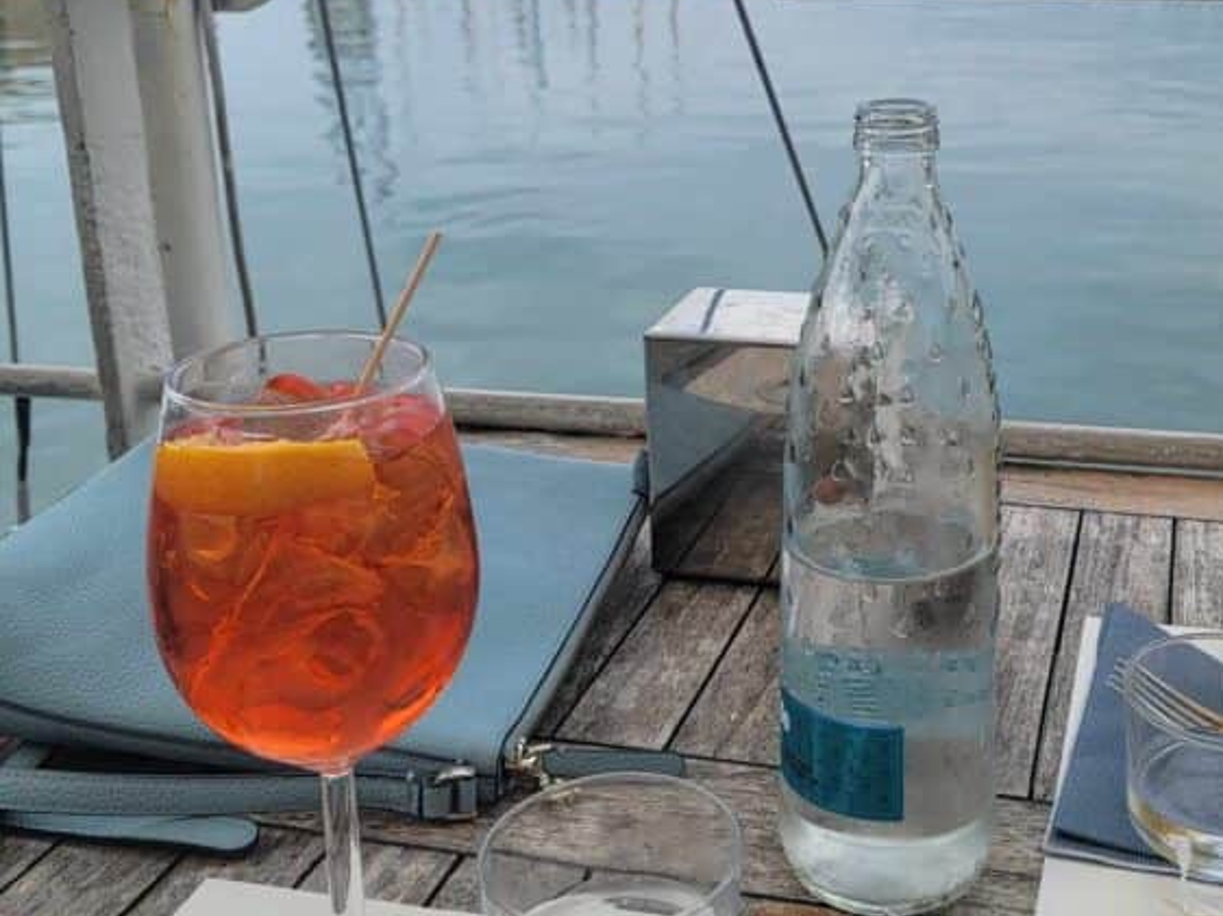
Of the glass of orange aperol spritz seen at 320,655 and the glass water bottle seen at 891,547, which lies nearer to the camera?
That's the glass of orange aperol spritz.
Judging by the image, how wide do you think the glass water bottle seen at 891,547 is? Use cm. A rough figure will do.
I'd put it at 7 centimeters.
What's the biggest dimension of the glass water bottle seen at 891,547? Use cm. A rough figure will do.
That's around 26 centimeters.
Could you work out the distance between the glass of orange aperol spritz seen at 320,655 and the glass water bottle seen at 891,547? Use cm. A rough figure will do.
Around 21 centimeters.
